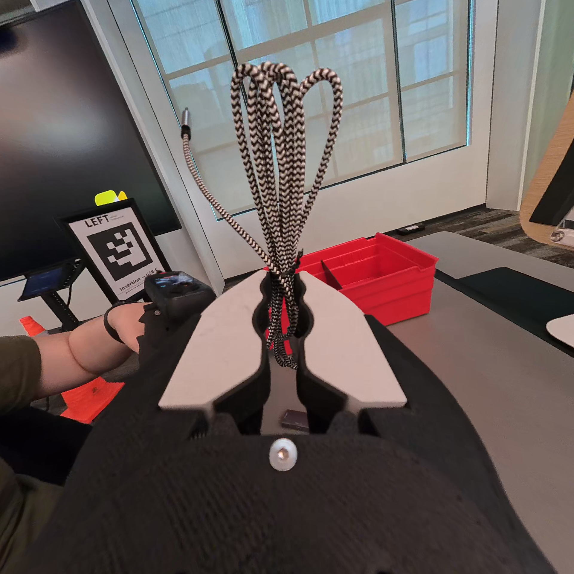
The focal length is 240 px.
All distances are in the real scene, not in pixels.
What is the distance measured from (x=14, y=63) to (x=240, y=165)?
179.9 centimetres

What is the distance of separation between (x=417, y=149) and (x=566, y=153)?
10.006ft

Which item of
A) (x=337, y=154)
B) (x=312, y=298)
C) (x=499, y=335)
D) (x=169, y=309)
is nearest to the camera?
(x=312, y=298)

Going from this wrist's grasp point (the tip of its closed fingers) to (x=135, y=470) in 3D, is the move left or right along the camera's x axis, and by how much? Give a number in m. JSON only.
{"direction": "left", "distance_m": 0.031}

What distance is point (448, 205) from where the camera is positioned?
2.91 metres

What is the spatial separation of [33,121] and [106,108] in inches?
13.39

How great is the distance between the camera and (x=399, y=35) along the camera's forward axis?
233.3 cm

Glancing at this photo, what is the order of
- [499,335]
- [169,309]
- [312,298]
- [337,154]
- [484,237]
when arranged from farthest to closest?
1. [337,154]
2. [484,237]
3. [499,335]
4. [169,309]
5. [312,298]

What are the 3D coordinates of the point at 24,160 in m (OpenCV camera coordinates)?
(-1.285, -0.621, 1.178)

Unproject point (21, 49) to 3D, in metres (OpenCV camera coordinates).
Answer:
(-1.128, -1.008, 1.022)

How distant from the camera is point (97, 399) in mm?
1573

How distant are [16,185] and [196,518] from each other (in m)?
1.87

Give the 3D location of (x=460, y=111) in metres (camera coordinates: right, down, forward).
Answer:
(1.882, -1.901, 2.611)

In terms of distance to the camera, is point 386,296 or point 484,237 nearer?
point 386,296

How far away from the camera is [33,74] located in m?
1.06

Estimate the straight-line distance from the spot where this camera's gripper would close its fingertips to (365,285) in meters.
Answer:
0.25

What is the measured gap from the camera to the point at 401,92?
2513mm

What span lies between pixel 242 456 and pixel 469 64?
378.9cm

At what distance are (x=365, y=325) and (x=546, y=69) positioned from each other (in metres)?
3.82

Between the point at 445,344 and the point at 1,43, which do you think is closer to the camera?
the point at 445,344

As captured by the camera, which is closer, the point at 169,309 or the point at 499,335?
the point at 169,309

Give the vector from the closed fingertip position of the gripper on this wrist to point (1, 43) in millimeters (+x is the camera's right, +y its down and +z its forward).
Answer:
(-1196, -1015, 865)

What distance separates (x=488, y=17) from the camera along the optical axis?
2.26 metres

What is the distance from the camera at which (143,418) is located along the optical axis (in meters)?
0.06

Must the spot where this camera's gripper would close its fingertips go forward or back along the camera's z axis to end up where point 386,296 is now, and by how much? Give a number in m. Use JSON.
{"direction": "forward", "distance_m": 0.240}

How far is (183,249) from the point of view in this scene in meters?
2.61

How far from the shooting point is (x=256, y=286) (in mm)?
112
